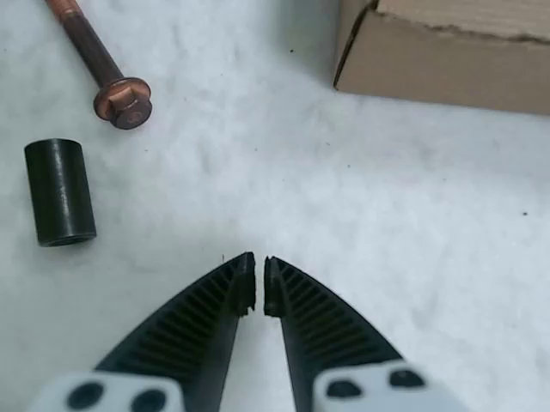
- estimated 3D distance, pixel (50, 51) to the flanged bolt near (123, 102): 5 cm
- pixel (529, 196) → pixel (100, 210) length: 16 cm
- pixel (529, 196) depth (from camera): 14 cm
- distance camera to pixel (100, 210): 14 cm
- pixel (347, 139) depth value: 15 cm
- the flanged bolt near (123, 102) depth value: 13 cm
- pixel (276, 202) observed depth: 14 cm
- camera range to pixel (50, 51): 15 cm
